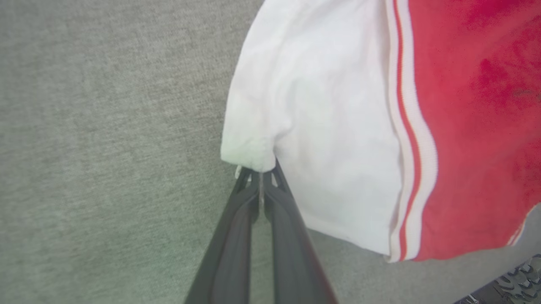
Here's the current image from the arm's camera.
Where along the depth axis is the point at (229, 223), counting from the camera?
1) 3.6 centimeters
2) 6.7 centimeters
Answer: 2
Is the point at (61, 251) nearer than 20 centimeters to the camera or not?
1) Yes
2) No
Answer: 1
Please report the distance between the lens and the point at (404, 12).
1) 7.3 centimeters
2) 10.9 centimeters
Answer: 2
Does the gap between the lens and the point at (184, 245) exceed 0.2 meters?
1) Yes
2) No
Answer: 2
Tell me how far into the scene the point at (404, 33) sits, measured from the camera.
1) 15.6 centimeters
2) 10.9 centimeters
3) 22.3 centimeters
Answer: 2
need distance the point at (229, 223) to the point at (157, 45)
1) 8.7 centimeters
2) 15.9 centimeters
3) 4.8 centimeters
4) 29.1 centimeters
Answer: 1
